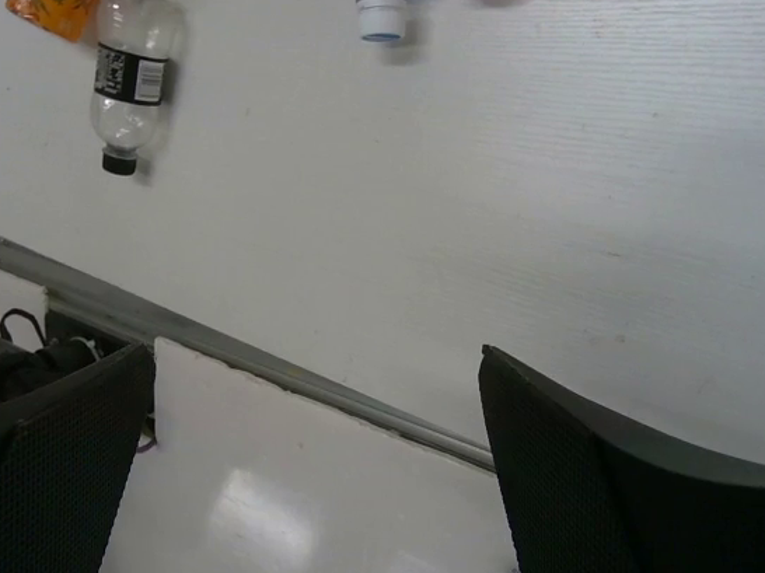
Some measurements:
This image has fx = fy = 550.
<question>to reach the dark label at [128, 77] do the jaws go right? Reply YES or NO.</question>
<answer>NO</answer>
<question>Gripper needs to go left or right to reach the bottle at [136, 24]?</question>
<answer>Left, I think.</answer>
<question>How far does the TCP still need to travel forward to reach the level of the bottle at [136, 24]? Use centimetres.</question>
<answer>Looks like 36cm.</answer>
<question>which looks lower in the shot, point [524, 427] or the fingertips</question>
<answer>In the shot, point [524, 427] appears lower than the fingertips.</answer>
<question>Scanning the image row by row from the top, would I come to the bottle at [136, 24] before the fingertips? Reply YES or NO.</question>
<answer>YES.</answer>
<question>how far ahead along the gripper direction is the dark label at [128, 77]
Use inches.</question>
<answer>Around 14in to go.</answer>
